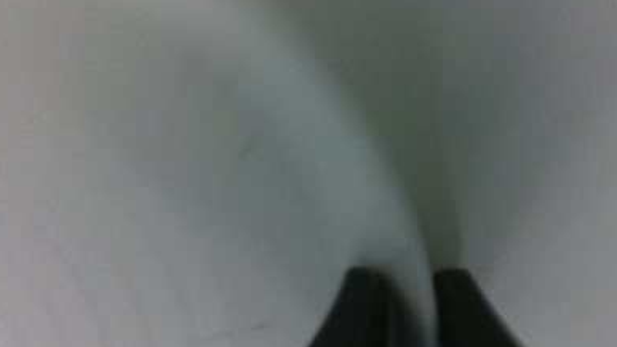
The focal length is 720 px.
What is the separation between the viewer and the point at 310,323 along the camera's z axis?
5.13 inches

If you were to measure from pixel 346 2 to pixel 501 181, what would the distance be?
0.135 ft

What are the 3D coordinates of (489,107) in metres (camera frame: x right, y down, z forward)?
(0.031, -0.011, 0.120)

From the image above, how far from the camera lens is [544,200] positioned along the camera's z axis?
123 millimetres

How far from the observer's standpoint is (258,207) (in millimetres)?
123

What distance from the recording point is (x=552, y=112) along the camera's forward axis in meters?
0.117

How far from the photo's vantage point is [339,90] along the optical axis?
0.392 feet

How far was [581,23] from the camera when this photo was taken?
112mm

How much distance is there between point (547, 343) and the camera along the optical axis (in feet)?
0.430

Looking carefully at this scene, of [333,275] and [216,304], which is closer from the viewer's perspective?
[216,304]

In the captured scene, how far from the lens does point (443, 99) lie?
121 mm

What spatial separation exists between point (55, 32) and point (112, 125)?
1.7 cm

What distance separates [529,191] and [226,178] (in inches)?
2.05

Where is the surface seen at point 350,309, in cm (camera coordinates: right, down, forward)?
(0.6, 2.0, 10.9)

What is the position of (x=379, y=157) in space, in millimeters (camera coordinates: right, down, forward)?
(12, -3, 123)

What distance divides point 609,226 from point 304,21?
0.065 m

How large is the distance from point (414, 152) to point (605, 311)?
0.130ft

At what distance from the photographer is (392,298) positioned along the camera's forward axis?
12.9cm

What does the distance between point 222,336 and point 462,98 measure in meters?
0.055

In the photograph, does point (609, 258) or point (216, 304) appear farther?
point (609, 258)
